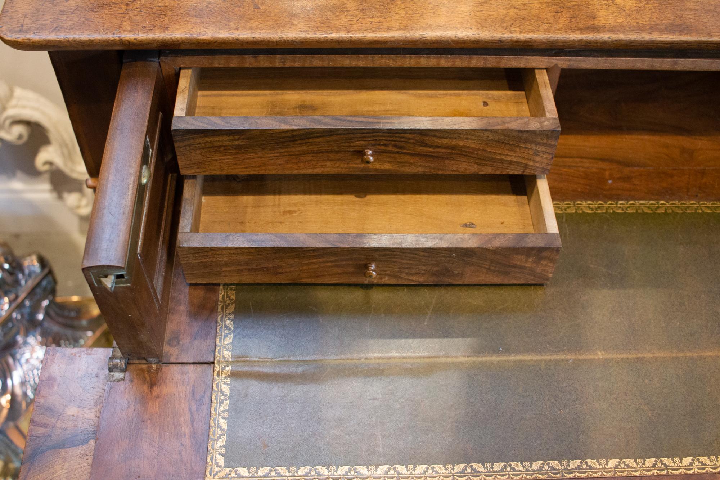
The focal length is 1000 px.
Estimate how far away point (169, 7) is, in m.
0.74
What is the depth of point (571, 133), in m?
0.91
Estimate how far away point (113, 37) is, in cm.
72.6
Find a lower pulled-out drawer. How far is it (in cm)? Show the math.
Location: (368, 229)
Edge pixels: (180, 229), (555, 229)
Size in the image = 555 - 180 = 375 px
True size: about 29.5 cm
Distance = focal length * true size / size in the image = 1000 * 29.5 / 375 = 78.7 cm
